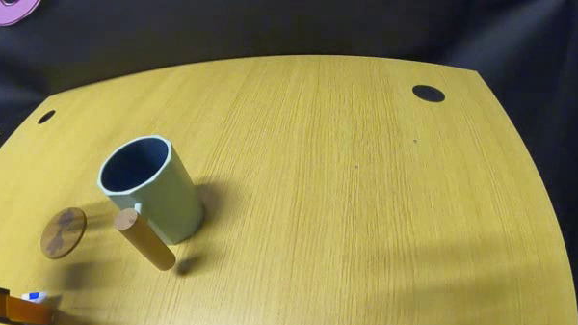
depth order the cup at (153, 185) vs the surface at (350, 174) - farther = The surface at (350, 174).
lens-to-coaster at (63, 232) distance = 0.328 m.
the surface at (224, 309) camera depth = 0.245 m.
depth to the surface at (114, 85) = 0.629 m.
